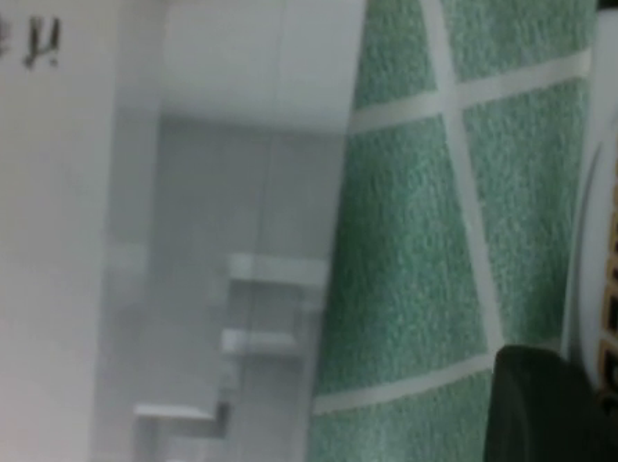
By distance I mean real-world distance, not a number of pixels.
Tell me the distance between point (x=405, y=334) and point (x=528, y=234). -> ~2.7 cm
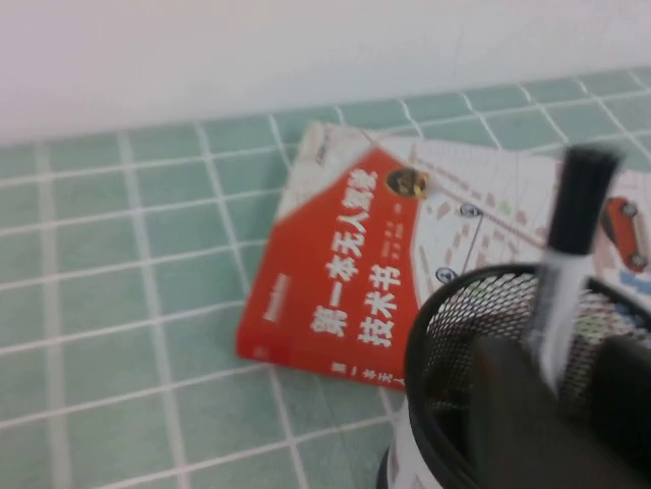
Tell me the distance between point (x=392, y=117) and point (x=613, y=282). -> ~21.8 cm
